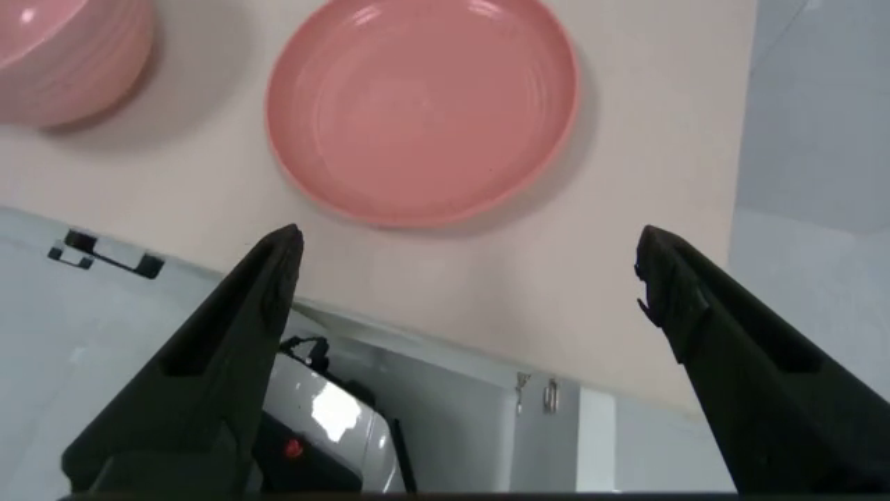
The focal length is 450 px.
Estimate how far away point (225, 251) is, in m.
0.24
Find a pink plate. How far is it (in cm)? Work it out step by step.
Location: (424, 107)
Endpoints: (267, 114), (575, 114)
Size in pixels = 575 - 267 = 308 px
Real size ≈ 16.5 cm
Distance from the camera = focal length · real size / size in pixels = 450 · 16.5 / 308 = 24.1 cm
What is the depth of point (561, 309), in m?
0.21
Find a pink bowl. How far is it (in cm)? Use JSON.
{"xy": [63, 56], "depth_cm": 22.3}
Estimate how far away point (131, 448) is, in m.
0.06
